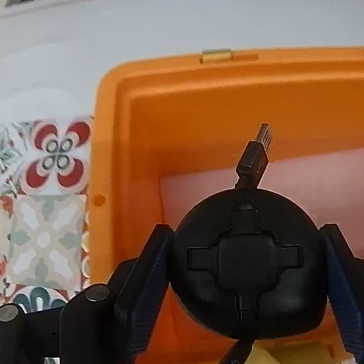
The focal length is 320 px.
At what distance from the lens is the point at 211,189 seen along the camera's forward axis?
1.010ft

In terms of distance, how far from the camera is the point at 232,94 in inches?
8.45

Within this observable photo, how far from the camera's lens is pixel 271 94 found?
218 millimetres

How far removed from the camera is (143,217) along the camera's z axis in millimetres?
213

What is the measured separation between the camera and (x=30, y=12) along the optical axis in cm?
50.2

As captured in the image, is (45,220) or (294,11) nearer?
(45,220)

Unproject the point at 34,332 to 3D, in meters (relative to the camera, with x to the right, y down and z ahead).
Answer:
(-0.043, 0.042, 0.078)

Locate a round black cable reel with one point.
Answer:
(249, 261)

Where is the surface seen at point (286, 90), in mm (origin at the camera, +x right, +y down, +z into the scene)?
(74, -65, 215)

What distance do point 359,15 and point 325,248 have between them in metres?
0.499

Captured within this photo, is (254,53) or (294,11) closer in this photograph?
(254,53)

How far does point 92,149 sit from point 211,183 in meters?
0.154

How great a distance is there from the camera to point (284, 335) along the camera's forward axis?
9.9 centimetres

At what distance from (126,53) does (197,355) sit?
389 mm

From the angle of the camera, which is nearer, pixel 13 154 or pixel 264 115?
pixel 264 115

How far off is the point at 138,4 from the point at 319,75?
1.249 feet

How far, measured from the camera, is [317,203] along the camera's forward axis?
289 mm

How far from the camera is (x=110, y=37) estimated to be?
436 millimetres

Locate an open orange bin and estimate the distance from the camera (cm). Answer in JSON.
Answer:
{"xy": [124, 119], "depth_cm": 20.3}
